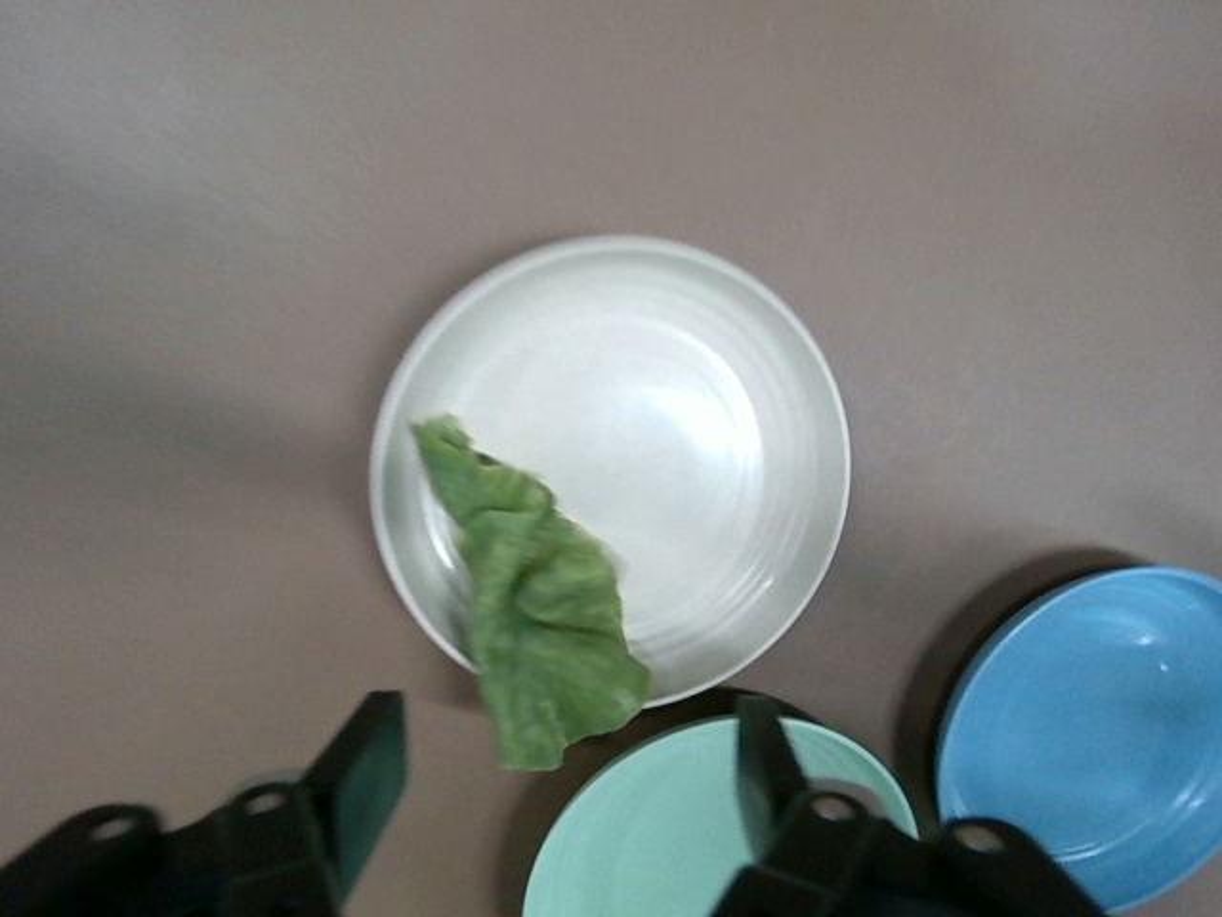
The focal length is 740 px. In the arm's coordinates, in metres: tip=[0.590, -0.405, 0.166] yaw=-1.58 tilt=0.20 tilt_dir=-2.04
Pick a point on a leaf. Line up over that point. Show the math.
Leaf: at (562, 679)
Going straight down, the gripper lands at: (530, 560)
Offset right in the picture ~ 0.011 m
Offset up in the picture ~ -0.049 m
Picture right, in the arm's axes = (cos(yaw), sin(yaw)) = (cos(-1.58), sin(-1.58)) = (-0.009, -1.000)
Picture up, in the arm's axes = (-sin(yaw), cos(yaw)) = (1.000, -0.009)
Move = offset right * picture right + offset up * picture up = 0.011 * (-0.009, -1.000) + (-0.049) * (1.000, -0.009) = (-0.049, -0.011) m
Goal = tip + move = (0.590, -0.405) + (-0.049, -0.011) = (0.541, -0.416) m
Length of the move = sqrt((-0.049)**2 + (-0.011)**2) = 0.050 m
Lined up before the move (within 0.02 m)? 0.050 >= 0.02, so no
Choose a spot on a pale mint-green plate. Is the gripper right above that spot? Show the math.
Pale mint-green plate: at (652, 841)
Going straight down, the gripper lands at: (530, 560)
Offset right in the picture ~ 0.055 m
Offset up in the picture ~ -0.155 m
Picture right, in the arm's axes = (cos(yaw), sin(yaw)) = (cos(-1.58), sin(-1.58)) = (-0.009, -1.000)
Picture up, in the arm's axes = (-sin(yaw), cos(yaw)) = (1.000, -0.009)
Move = offset right * picture right + offset up * picture up = 0.055 * (-0.009, -1.000) + (-0.155) * (1.000, -0.009) = (-0.155, -0.054) m
Goal = tip + move = (0.590, -0.405) + (-0.155, -0.054) = (0.435, -0.459) m
Length of the move = sqrt((-0.155)**2 + (-0.054)**2) = 0.164 m
Lined up (within 0.02 m)? 0.164 >= 0.02, so no
